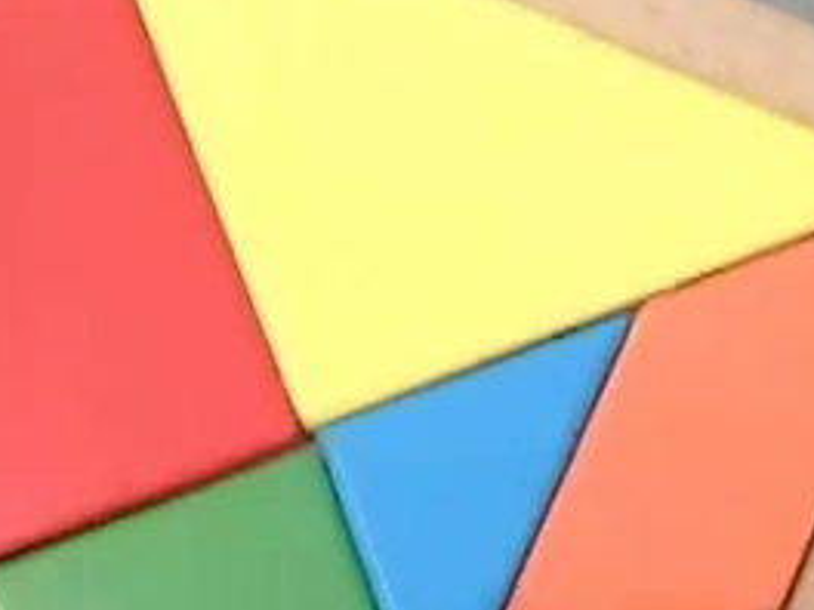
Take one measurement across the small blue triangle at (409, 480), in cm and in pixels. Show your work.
Actual size ≈ 2.4 cm
Opposite edges: (318, 441), (533, 535)
Size in pixels = √((533 − 318)² + (535 − 441)²) = 235 px
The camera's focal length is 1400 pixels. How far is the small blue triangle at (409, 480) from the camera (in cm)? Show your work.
Depth = focal length × actual size ÷ size in pixels = 1400 × 2.4 ÷ 235 = 14.3 cm
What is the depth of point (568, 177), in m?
0.147
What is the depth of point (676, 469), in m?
0.145
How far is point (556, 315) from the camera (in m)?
0.146
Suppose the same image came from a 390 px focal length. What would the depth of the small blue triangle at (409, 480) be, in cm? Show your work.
Depth = focal length × actual size ÷ size in pixels = 390 × 2.4 ÷ 235 = 4.0 cm
